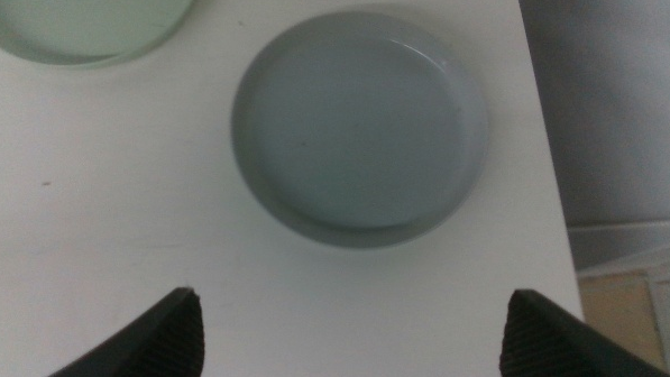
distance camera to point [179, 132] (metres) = 0.39
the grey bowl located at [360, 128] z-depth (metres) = 0.39
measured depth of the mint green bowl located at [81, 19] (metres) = 0.41
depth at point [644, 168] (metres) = 0.52
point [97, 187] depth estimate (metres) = 0.37
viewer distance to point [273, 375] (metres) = 0.34
